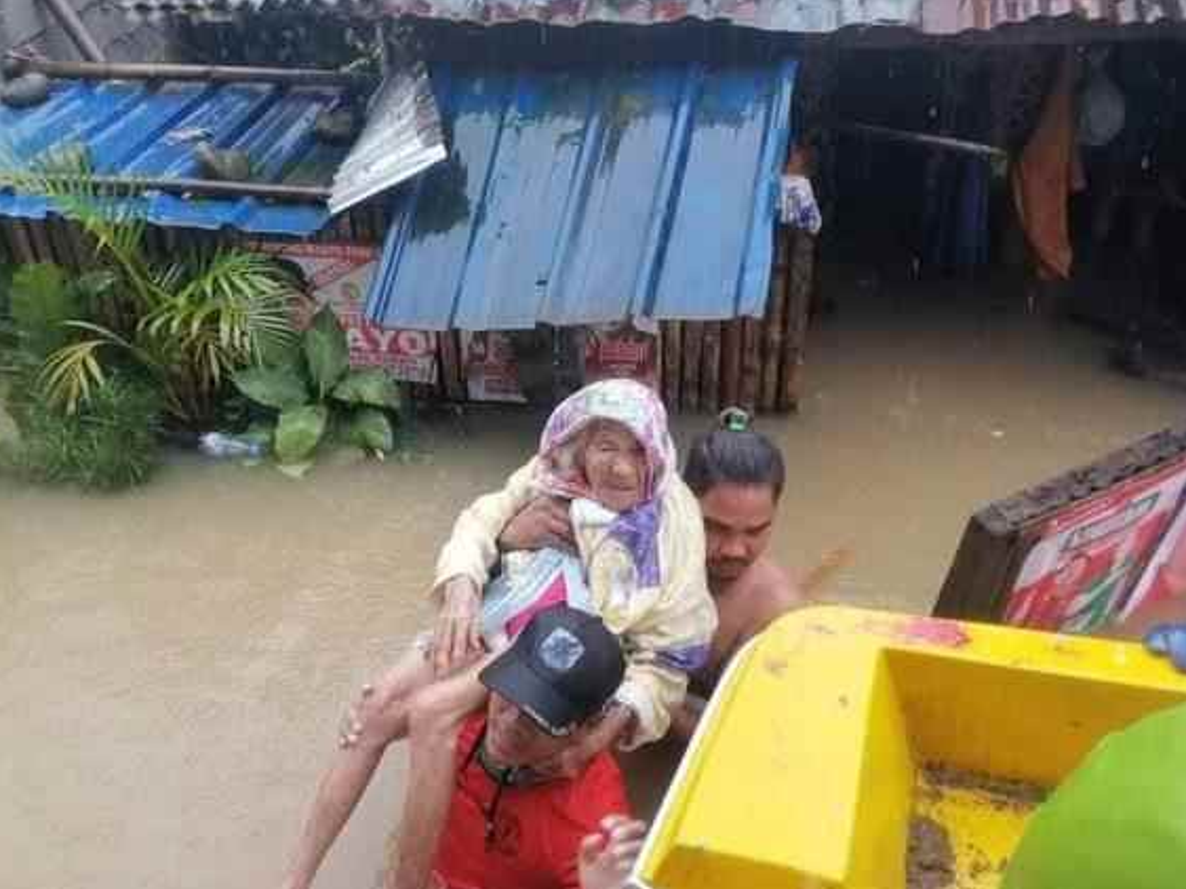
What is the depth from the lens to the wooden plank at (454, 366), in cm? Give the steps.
Edges: (447, 330), (455, 403)
True size across the line of sight ≈ 38.9 cm
Size in the image = √((455 - 447)² + (403 - 330)²) = 73 px
Focal length ≈ 1020 px
Distance = focal length × true size / size in the image = 1020 × 38.9 / 73 = 543.5 cm
